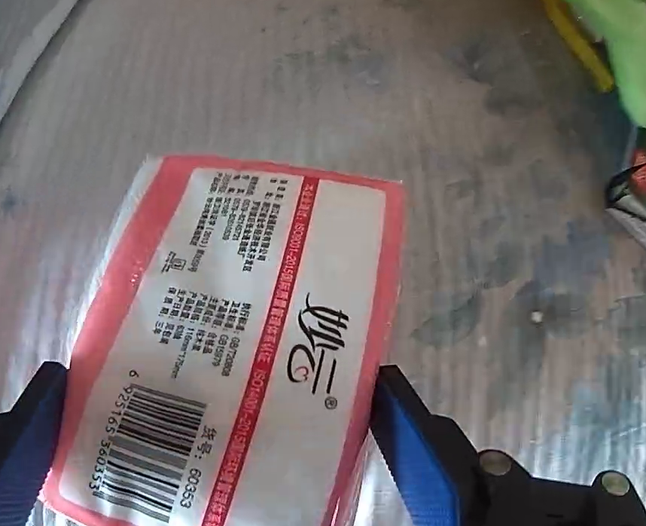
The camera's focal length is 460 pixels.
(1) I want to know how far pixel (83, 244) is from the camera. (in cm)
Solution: 18.3
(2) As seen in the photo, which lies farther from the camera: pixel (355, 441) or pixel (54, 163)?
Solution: pixel (54, 163)
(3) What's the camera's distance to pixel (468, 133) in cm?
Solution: 21.9
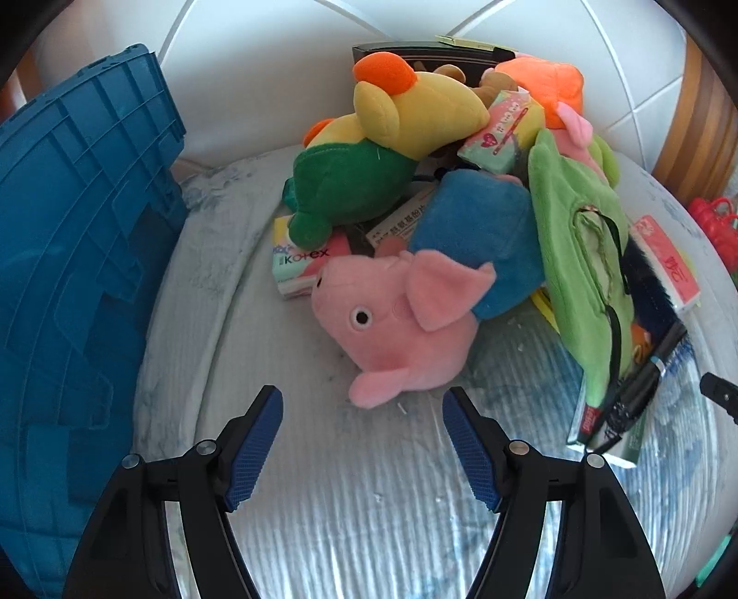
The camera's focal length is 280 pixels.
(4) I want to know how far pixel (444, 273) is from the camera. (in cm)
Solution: 15.0
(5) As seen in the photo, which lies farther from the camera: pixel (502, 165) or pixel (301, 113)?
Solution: pixel (301, 113)
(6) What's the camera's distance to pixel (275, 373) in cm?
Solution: 24.0
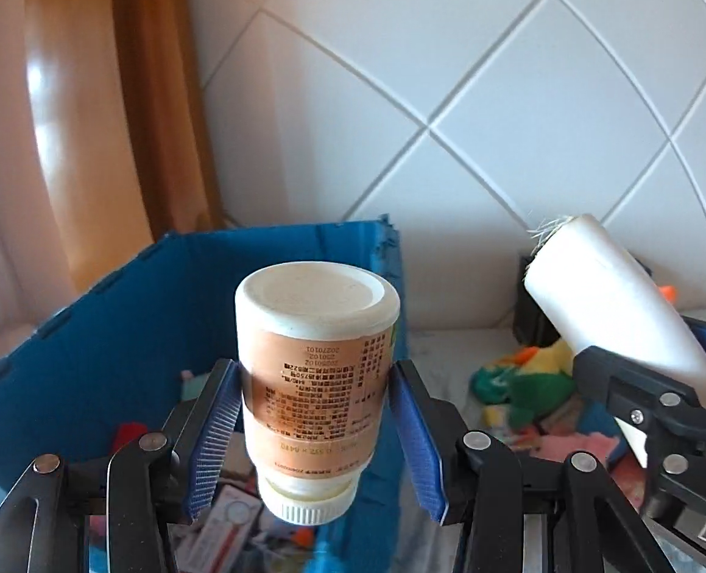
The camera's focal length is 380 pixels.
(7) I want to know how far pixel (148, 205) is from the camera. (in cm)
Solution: 65.4
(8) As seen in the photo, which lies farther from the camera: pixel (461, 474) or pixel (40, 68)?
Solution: pixel (40, 68)
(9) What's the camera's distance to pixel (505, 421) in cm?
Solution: 50.9
